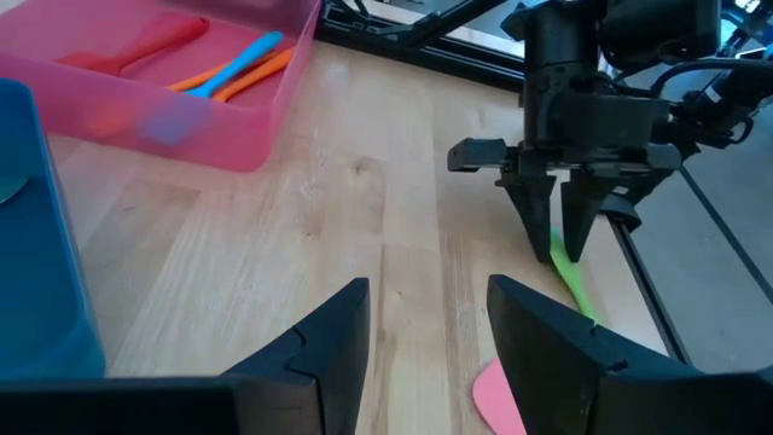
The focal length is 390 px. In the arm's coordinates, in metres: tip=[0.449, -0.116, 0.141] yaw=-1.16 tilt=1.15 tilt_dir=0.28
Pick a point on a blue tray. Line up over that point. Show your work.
Blue tray: at (54, 307)
Where the gripper would land: below the image
Offset right in the image ≈ -0.162 m
Offset up in the image ≈ 0.054 m
Image right, in the arm's axes = (cos(yaw), sin(yaw)) = (cos(-1.16), sin(-1.16)) = (0.399, -0.917)
Image up, in the arm's axes = (-sin(yaw), cos(yaw)) = (0.917, 0.399)
Move = offset right · image right + offset up · image up = -0.162 · (0.399, -0.917) + 0.054 · (0.917, 0.399) = (-0.015, 0.170) m
Goal = tip + move = (0.449, -0.116) + (-0.015, 0.170) = (0.434, 0.054) m
Distance to move = √((-0.015)² + 0.170²) = 0.171 m
Lined up before the move (within 0.02 m)? 0.171 ≥ 0.02, so no
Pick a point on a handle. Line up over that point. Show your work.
Handle: at (191, 29)
Where the gripper would land: below the image
Offset right in the image ≈ -0.196 m
Offset up in the image ≈ 0.370 m
Image right, in the arm's axes = (cos(yaw), sin(yaw)) = (cos(-1.16), sin(-1.16)) = (0.399, -0.917)
Image up, in the arm's axes = (-sin(yaw), cos(yaw)) = (0.917, 0.399)
Move = offset right · image right + offset up · image up = -0.196 · (0.399, -0.917) + 0.370 · (0.917, 0.399) = (0.261, 0.327) m
Goal = tip + move = (0.449, -0.116) + (0.261, 0.327) = (0.710, 0.211) m
Distance to move = √(0.261² + 0.327²) = 0.418 m
Lined up before the move (within 0.02 m)? 0.418 ≥ 0.02, so no
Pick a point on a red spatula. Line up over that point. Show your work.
Red spatula: at (109, 64)
Where the gripper would land: below the image
Offset right in the image ≈ -0.230 m
Offset up in the image ≈ 0.273 m
Image right, in the arm's axes = (cos(yaw), sin(yaw)) = (cos(-1.16), sin(-1.16)) = (0.399, -0.917)
Image up, in the arm's axes = (-sin(yaw), cos(yaw)) = (0.917, 0.399)
Move = offset right · image right + offset up · image up = -0.230 · (0.399, -0.917) + 0.273 · (0.917, 0.399) = (0.159, 0.320) m
Goal = tip + move = (0.449, -0.116) + (0.159, 0.320) = (0.608, 0.204) m
Distance to move = √(0.159² + 0.320²) = 0.357 m
Lined up before the move (within 0.02 m)? 0.357 ≥ 0.02, so no
